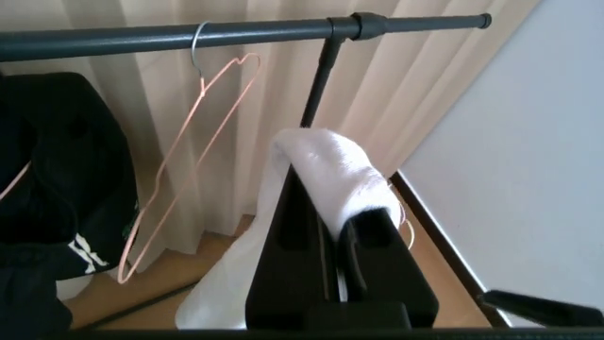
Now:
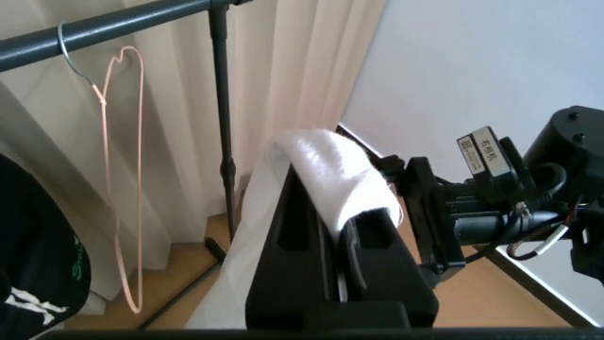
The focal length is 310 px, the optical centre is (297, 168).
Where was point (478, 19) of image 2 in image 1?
[585, 109]
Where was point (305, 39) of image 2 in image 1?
[393, 82]
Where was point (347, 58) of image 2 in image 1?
[428, 110]
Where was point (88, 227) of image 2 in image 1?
[143, 194]
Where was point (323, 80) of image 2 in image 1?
[397, 125]
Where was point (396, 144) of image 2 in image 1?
[452, 209]
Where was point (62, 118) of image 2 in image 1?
[161, 95]
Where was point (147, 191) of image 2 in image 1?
[203, 178]
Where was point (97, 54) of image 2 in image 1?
[209, 48]
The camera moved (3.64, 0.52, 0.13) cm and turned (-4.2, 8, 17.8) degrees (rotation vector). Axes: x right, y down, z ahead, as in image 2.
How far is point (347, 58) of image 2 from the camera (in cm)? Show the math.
In image 1: (428, 110)
Lens distortion: small
Corrected for the turn = (428, 110) rotated by (4.2, -8, -17.8) degrees = (356, 59)
Shift in x = 356 - 347 = 9 px, too small to triangulate
Depth by eye ~ 132.2 cm
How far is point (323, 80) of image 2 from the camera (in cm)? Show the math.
In image 1: (397, 125)
Lens distortion: small
Corrected for the turn = (397, 125) rotated by (4.2, -8, -17.8) degrees = (332, 82)
Shift in x = 332 - 323 = 9 px, too small to triangulate
Depth by eye ~ 129.2 cm
